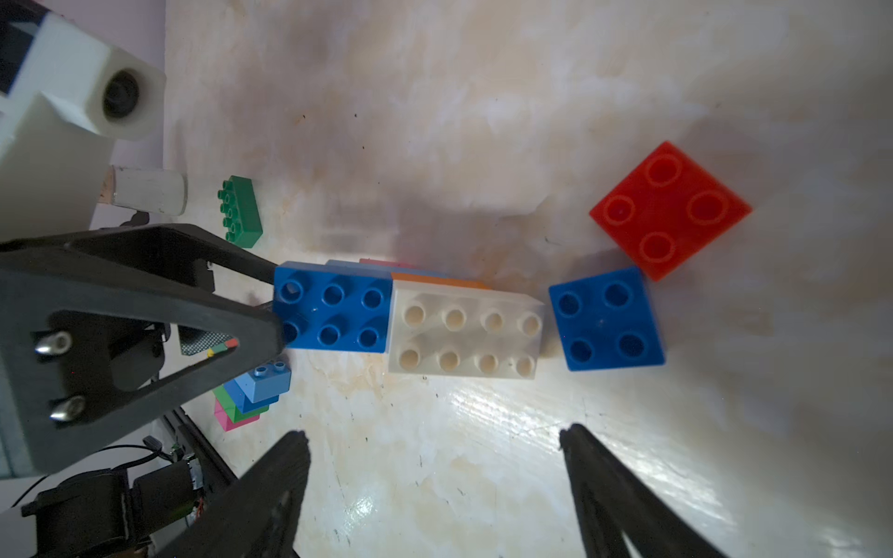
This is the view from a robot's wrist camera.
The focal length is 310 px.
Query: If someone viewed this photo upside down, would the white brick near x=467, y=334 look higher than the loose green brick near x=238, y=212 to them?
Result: yes
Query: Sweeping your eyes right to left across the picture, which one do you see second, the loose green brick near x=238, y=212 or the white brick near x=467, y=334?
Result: the loose green brick
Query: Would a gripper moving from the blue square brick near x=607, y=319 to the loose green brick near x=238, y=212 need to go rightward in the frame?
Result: no
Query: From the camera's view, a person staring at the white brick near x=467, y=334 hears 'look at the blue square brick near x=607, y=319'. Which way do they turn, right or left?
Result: right
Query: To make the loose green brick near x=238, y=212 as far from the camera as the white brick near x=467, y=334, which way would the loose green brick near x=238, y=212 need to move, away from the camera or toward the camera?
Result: toward the camera
